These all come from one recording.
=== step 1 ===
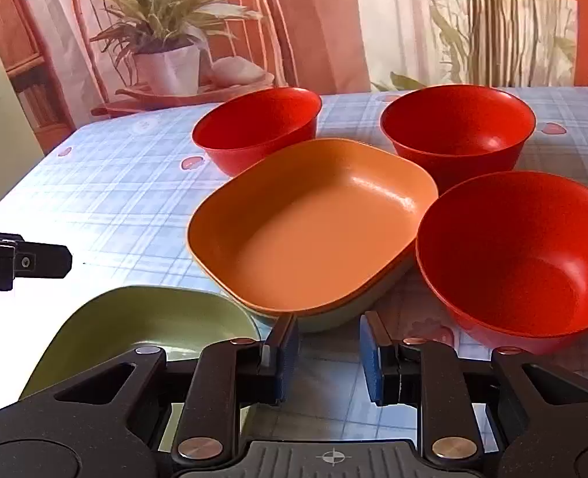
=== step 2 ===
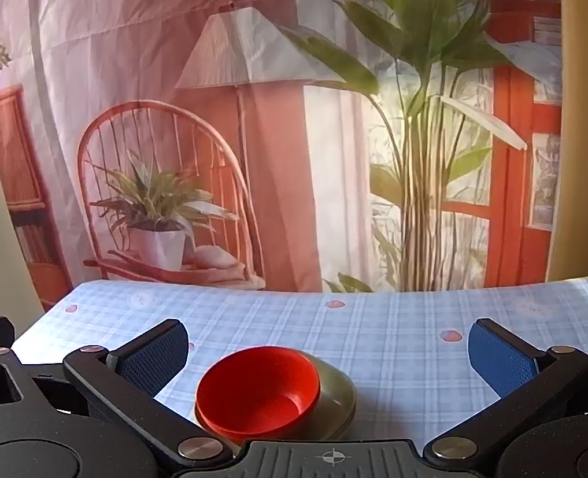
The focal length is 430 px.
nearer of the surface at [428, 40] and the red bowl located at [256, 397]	red bowl located at [256, 397]
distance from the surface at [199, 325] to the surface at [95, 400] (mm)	563
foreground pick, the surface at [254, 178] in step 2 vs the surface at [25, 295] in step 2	surface at [254, 178] in step 2
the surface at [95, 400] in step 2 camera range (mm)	75
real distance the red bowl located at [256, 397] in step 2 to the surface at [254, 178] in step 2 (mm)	385
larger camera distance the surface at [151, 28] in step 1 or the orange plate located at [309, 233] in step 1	surface at [151, 28] in step 1
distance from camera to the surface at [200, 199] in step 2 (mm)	766
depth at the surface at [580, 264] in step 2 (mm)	624
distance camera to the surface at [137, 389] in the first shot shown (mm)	73
